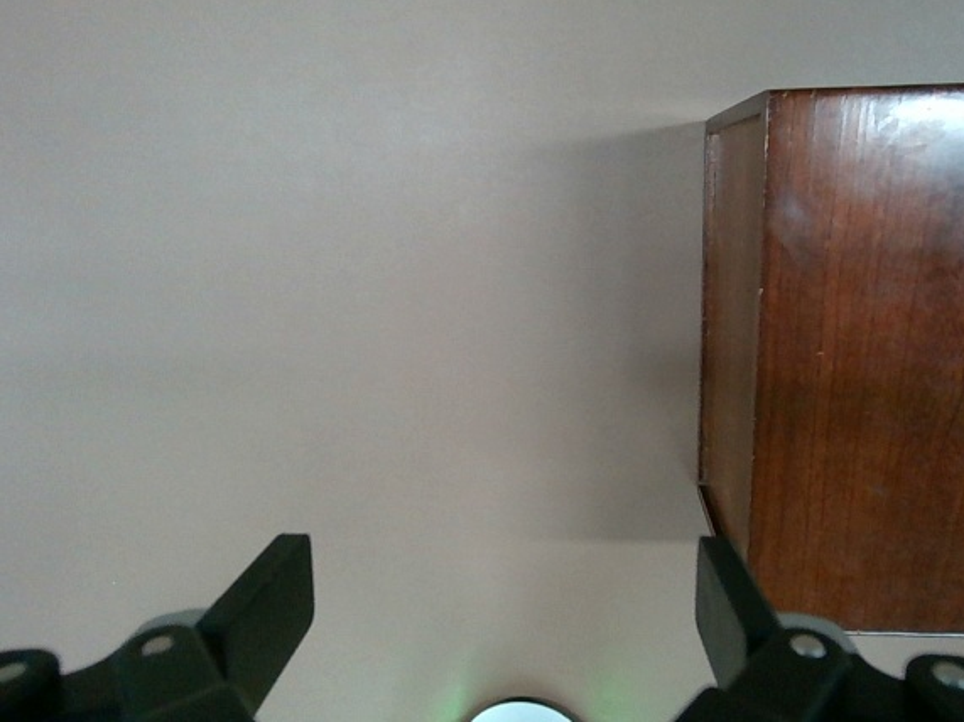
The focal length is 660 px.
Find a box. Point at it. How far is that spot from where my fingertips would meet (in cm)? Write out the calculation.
Where the fingertips would meet: at (504, 571), depth ≈ 16.4 cm
Box: at (912, 351), depth ≈ 38.5 cm
Ahead = object depth - fingertip depth = 38.5 - 16.4 = 22.1 cm
Right of the fingertips ≈ 22.8 cm
Down from the fingertips ≈ -4.6 cm
Distance = √(ahead² + right² + down²) = √(22.1² + 22.8² + (-4.6)²) = 32.1 cm
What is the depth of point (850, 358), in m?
0.389
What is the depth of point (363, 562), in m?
0.688
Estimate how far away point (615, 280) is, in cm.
60.3
